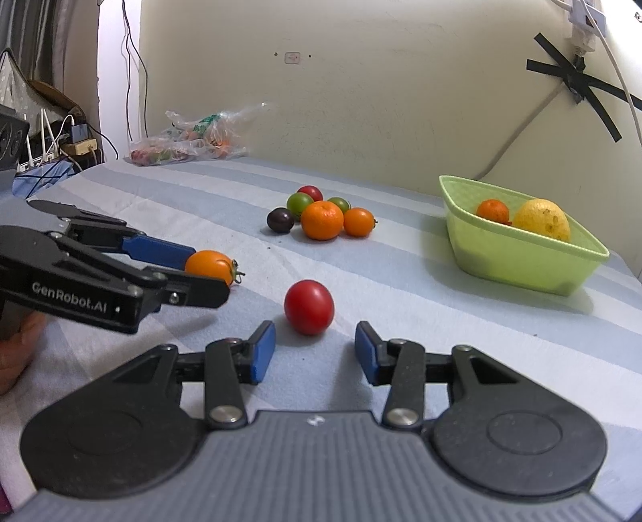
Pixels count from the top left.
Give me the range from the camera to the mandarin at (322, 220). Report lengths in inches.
around 10.4 inches
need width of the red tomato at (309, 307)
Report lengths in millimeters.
around 28 millimeters
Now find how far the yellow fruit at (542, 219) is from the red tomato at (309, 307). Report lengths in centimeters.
around 23.5 centimeters
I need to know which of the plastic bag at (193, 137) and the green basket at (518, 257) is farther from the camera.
the plastic bag
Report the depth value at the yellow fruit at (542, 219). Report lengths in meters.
around 0.221 meters
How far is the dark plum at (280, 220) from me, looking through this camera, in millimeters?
around 280 millimeters
